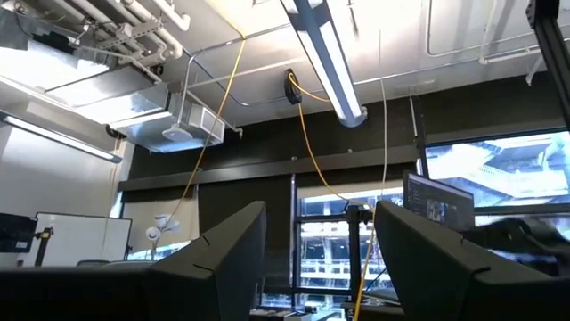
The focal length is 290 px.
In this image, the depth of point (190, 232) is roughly 3.5 m.
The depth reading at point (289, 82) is 2.9 m.
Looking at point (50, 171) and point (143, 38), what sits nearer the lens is point (143, 38).
